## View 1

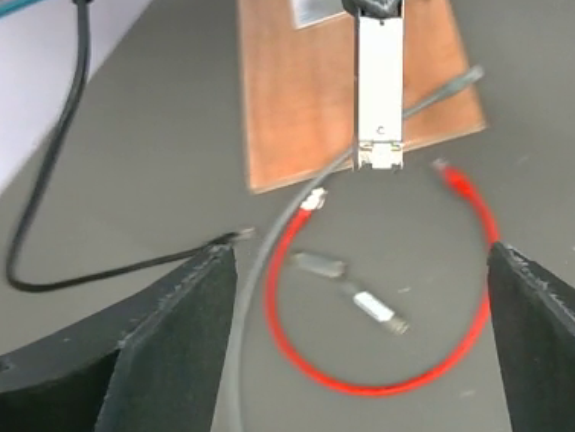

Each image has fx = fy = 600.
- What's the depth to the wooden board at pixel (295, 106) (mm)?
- Approximately 583 millimetres.
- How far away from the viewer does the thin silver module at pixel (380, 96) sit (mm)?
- Approximately 173 millimetres.
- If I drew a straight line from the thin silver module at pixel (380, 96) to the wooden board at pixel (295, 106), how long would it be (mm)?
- Approximately 416 millimetres.
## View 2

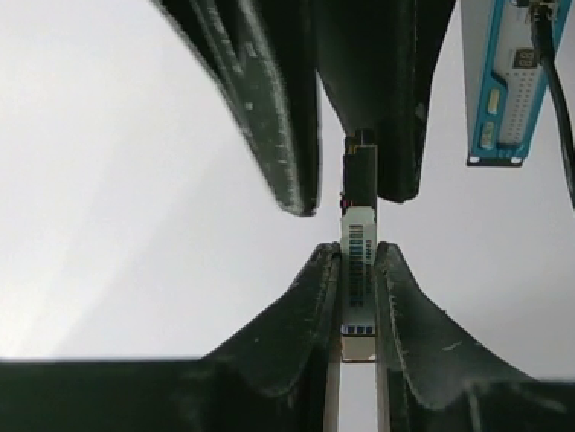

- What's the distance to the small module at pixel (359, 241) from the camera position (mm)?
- Approximately 130 millimetres.
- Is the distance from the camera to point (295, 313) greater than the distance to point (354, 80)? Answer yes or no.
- No.
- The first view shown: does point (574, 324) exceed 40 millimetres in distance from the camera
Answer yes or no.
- Yes.
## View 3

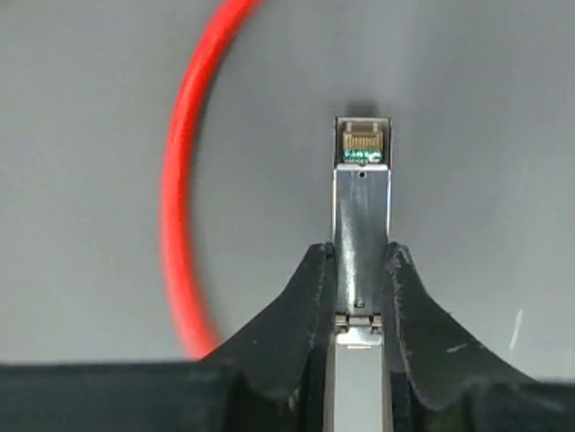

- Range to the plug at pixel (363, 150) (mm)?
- Approximately 140 millimetres.
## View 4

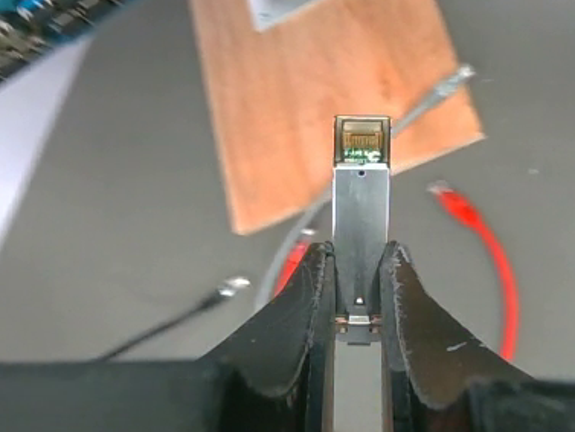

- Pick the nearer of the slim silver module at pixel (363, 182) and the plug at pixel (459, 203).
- The slim silver module.
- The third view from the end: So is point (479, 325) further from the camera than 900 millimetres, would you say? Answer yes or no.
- No.
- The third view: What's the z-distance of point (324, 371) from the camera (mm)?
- Approximately 96 millimetres.
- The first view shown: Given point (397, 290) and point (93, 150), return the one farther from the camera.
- Point (93, 150).
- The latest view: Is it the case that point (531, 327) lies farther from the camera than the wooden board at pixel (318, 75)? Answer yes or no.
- No.
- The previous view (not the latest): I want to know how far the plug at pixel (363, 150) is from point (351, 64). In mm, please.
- Approximately 22 millimetres.
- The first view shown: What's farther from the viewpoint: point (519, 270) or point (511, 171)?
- Point (511, 171).
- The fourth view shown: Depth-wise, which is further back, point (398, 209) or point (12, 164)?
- Point (12, 164).
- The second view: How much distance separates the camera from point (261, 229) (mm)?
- Approximately 701 millimetres.
